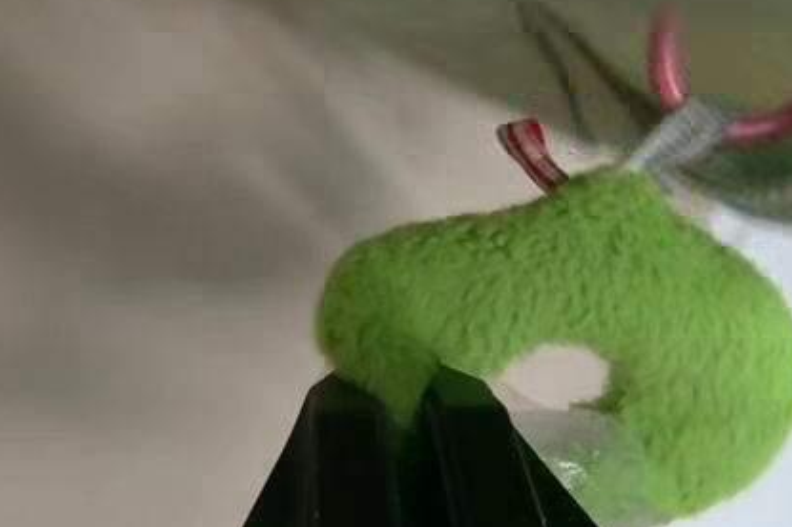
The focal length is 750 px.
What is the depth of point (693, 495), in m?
0.099
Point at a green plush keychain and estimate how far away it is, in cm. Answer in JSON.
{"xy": [598, 268], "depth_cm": 9.0}
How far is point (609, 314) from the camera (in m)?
0.091
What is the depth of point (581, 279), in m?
0.090
